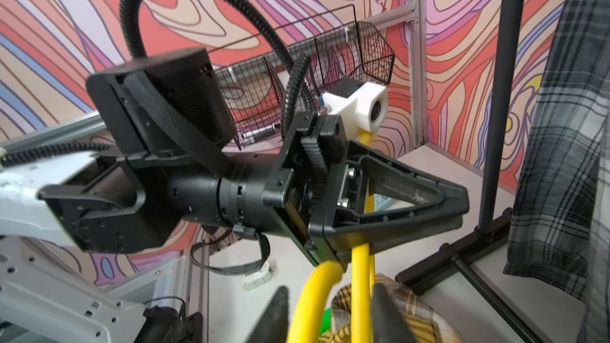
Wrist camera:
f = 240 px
Prompt: Whether the grey plaid shirt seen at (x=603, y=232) is to the gripper's right. Answer in JSON.
Response: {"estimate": true}

Prompt: Given the gripper's current pointing direction, how far ahead of the fingertips is the grey plaid shirt, in millimetres? Answer in JSON.
Response: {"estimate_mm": 73}

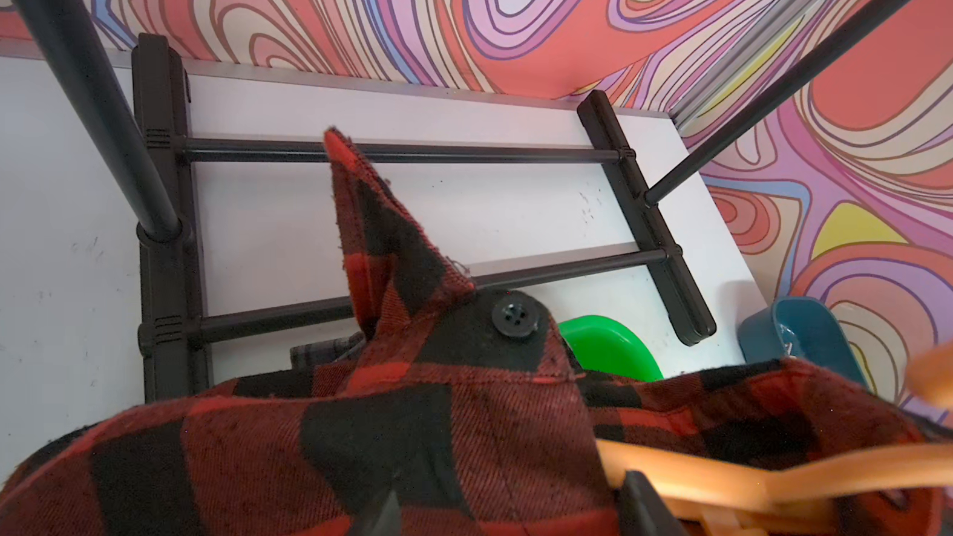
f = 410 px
Prompt: Whether the rack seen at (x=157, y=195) is to the gripper's right. Answer in JSON.
Response: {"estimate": false}

Prompt: Given the gripper's current pointing direction, how far ahead of the fingertips is the rack, in millimetres? Answer in JSON.
Response: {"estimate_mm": 201}

